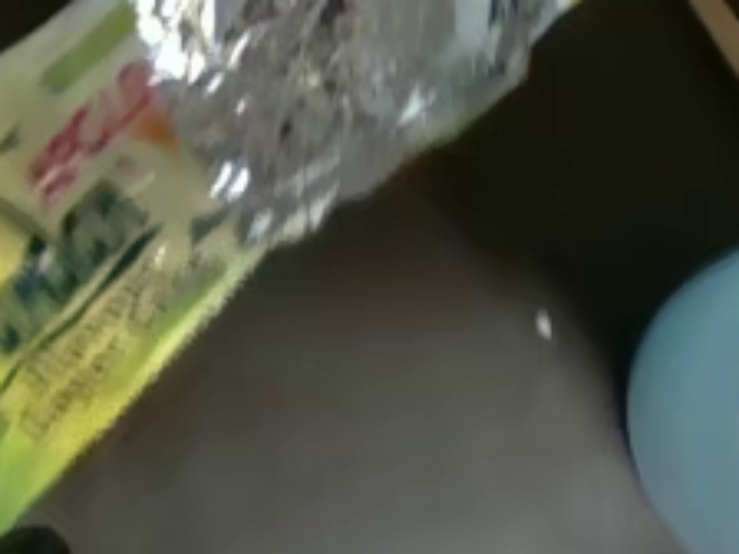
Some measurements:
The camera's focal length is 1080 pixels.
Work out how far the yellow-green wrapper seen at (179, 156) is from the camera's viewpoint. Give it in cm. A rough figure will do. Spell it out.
eighteen centimetres
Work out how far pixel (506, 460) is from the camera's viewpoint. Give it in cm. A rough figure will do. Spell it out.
twenty centimetres
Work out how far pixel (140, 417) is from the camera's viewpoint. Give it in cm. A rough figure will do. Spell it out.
twenty centimetres
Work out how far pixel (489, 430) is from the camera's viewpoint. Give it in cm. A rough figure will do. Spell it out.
twenty centimetres
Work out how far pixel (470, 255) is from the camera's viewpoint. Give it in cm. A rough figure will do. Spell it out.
twenty centimetres
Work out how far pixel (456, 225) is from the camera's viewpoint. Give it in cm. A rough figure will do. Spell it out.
twenty centimetres
